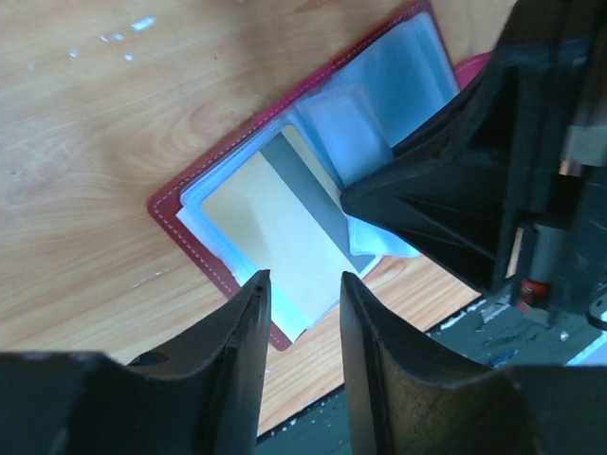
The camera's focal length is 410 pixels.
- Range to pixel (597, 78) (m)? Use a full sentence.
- Measured from the camera, pixel (597, 78) is 0.080 metres away.
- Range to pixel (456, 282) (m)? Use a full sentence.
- Measured from the camera, pixel (456, 282) is 0.263 metres away.
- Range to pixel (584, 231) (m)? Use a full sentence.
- Measured from the camera, pixel (584, 231) is 0.100 metres away.
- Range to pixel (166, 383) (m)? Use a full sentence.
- Measured from the camera, pixel (166, 383) is 0.041 metres away.
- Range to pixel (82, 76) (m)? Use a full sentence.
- Measured from the camera, pixel (82, 76) is 0.148 metres away.
